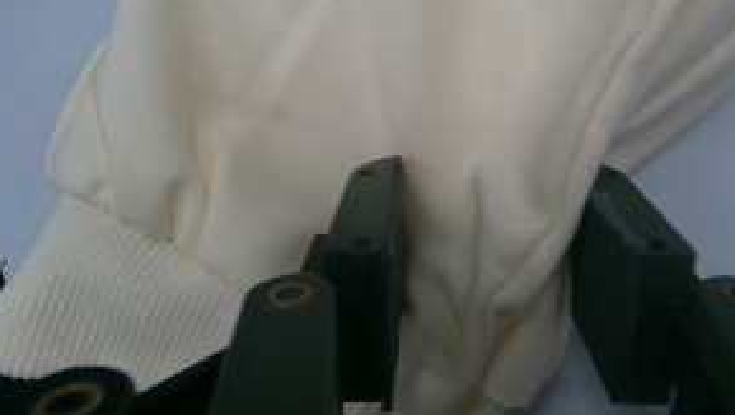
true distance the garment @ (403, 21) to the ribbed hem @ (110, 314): 9.1 cm
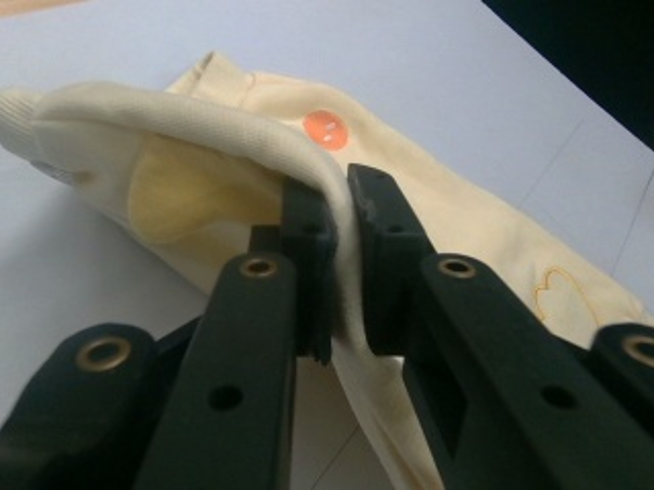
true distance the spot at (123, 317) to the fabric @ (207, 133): 12.0 cm
